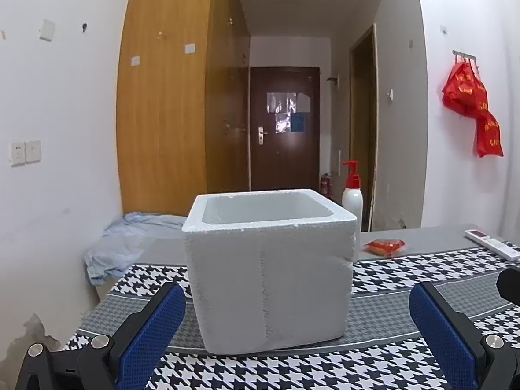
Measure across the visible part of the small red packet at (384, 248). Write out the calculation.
True span ≈ 8.7 cm
Endpoints: (363, 248), (403, 248)
Apparent span = 403 − 363 = 40 px
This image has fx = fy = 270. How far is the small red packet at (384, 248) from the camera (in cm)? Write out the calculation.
Depth = focal length × true span ÷ apparent span = 270 × 8.7 ÷ 40 = 58.7 cm
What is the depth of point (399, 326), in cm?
32.7
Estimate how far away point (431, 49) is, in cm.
127.5
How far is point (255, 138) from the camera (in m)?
3.884
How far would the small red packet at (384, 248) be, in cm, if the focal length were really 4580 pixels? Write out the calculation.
Depth = focal length × true span ÷ apparent span = 4580 × 8.7 ÷ 40 = 996.1 cm
